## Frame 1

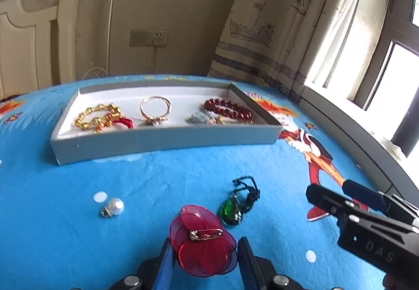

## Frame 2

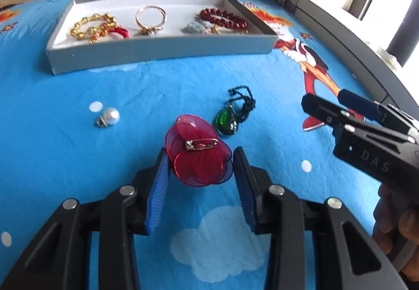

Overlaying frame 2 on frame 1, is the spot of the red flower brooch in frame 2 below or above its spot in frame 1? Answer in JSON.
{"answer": "above"}
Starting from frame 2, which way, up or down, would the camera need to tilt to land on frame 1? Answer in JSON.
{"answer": "up"}
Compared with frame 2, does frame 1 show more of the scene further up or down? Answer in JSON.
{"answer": "up"}
